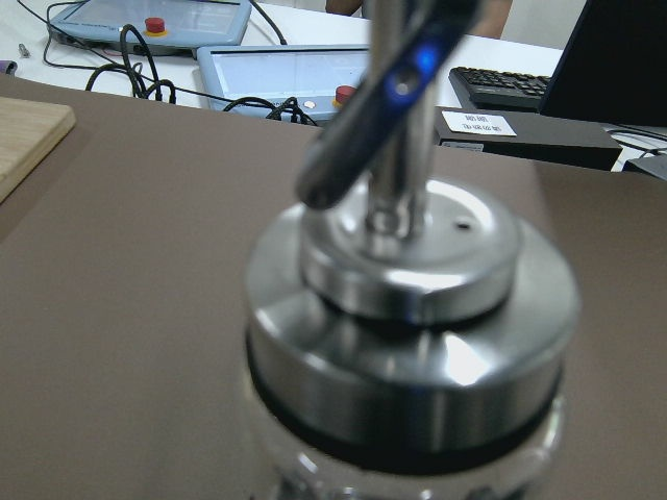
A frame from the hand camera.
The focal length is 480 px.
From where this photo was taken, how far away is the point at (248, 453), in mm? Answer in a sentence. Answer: Measured from the camera, the point at (248, 453) is 220 mm away.
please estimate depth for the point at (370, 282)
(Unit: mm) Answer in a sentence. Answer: Looking through the camera, the point at (370, 282) is about 120 mm away.
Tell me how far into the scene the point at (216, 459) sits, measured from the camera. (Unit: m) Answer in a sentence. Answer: The point at (216, 459) sits 0.216 m from the camera.
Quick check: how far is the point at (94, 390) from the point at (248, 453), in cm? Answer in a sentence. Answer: The actual distance between the point at (94, 390) and the point at (248, 453) is close to 8.2 cm.
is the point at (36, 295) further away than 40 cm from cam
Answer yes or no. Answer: no
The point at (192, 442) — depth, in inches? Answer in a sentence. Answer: From the lens, the point at (192, 442) is about 8.7 in away.
